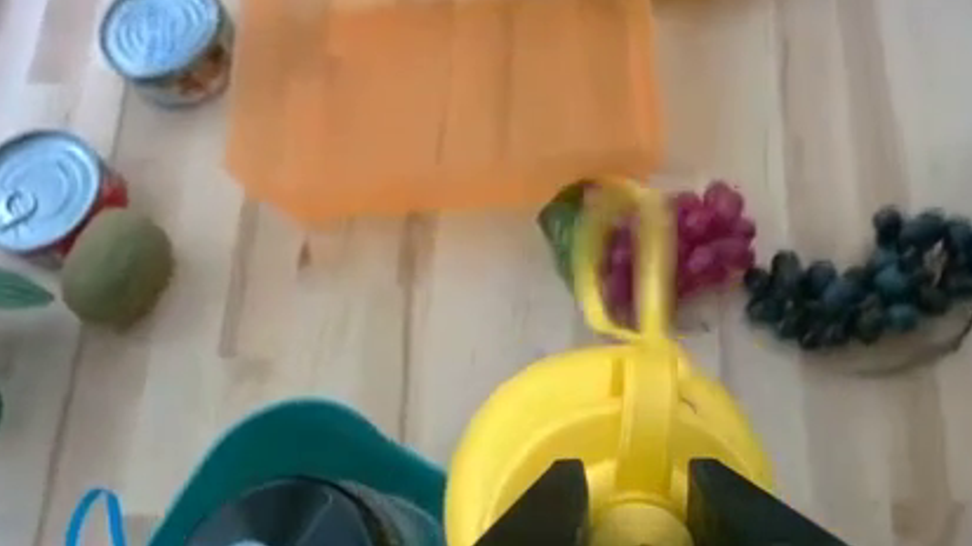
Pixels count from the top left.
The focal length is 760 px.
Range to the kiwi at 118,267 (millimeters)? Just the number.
450

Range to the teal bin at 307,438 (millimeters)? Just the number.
342

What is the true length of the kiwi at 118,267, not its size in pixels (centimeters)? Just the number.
7.3

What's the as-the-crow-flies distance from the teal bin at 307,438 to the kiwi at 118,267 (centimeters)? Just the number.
20.6

